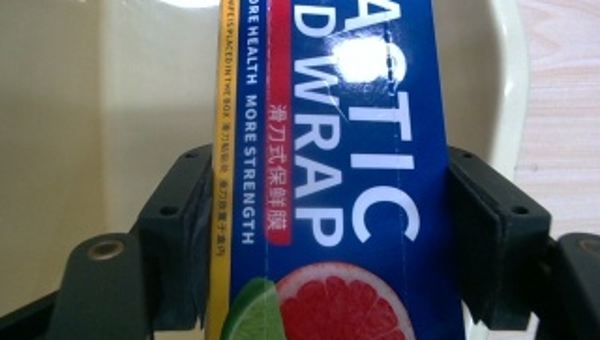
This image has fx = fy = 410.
- Can you tell how far the plastic wrap box located at 327,111 is from the camera? Give it in centimetres.
- 9.0 cm
- Is the spot at 235,139 less than 20 cm away from where the picture was taken? Write 1 for yes and 0 for no.
- 1
- Tell me how far into the scene the spot at 471,47 sits, measured from the camera. Give it in centimetres.
- 12.4 cm
- The spot at 272,168 is how far from the plastic wrap box located at 327,111? Give it in centimetres.
- 1.8 cm
- Compared to the spot at 272,168, how much farther from the lens is the spot at 561,134? Give it in centimetres.
- 22.0 cm
- For this image, determine the depth of the spot at 467,267. Give it in centimetres.
- 8.4 cm
- what depth is the spot at 404,77 at
Give it in centimetres.
- 9.4 cm
- Please tell me the depth of the spot at 565,186 as seen from the camera. Give it in centimetres.
- 32.0 cm
